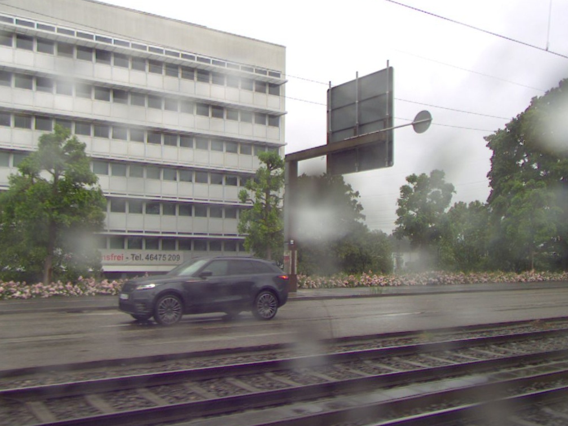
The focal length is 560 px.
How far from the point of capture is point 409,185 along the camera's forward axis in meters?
35.6

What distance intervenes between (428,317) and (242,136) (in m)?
47.1

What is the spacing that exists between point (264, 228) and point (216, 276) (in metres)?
13.8

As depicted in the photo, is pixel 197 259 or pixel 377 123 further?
pixel 197 259

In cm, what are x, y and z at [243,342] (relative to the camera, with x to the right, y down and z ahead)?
(-71, 212, 938)

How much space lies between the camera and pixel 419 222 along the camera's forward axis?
1312 inches

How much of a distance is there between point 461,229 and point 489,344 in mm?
59693

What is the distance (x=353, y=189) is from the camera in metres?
49.0

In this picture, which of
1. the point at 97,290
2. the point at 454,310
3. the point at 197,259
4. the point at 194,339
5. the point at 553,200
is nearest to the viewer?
the point at 194,339

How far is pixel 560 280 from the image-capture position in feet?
114

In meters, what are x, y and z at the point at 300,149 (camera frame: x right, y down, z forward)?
(0.64, -2.56, 23.71)

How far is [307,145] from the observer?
77.0 feet

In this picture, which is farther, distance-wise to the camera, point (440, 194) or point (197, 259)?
point (197, 259)

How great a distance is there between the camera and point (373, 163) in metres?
21.5

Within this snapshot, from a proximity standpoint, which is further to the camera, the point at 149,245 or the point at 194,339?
the point at 149,245

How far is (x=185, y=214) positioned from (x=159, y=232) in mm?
3370

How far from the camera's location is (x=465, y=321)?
1313 cm

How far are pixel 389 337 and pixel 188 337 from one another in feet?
13.1

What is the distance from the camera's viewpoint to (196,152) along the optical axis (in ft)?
189

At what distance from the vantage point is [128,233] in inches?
2071

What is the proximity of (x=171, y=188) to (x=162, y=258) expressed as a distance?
6829mm

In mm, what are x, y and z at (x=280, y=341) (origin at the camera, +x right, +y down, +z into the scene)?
(-82, 2200, 9899)

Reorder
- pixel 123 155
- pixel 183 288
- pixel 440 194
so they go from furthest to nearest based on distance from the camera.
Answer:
pixel 123 155 > pixel 440 194 > pixel 183 288
